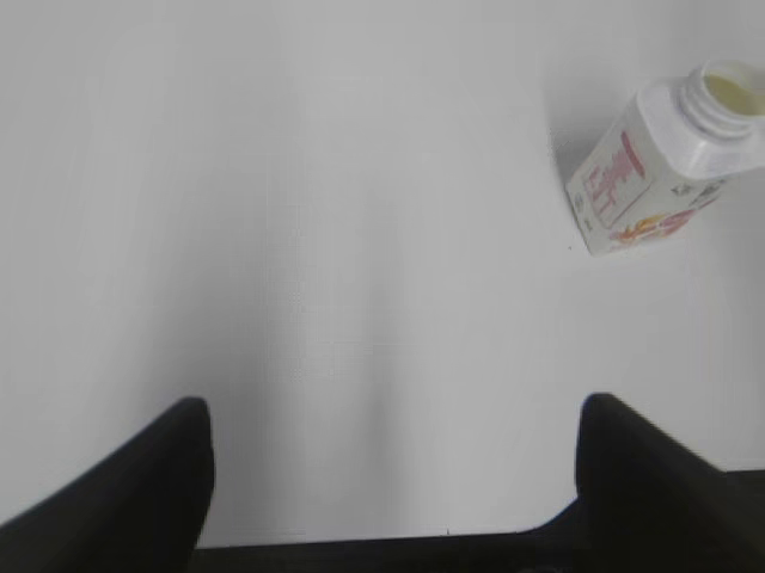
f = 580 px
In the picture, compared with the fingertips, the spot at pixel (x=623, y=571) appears lower.
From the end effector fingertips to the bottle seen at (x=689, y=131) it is 0.21 meters.
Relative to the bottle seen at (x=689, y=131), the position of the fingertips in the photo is lower.
